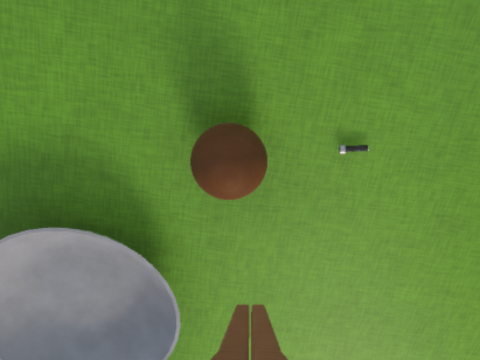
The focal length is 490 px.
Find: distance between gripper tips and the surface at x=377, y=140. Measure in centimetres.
23.9 cm

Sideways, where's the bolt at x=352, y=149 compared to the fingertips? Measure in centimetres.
7.3 cm right

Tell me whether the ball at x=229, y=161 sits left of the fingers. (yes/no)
yes

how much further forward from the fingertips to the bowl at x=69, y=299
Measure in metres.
0.218 m

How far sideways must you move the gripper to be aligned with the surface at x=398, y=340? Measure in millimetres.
135 mm right

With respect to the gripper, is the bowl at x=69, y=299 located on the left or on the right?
left

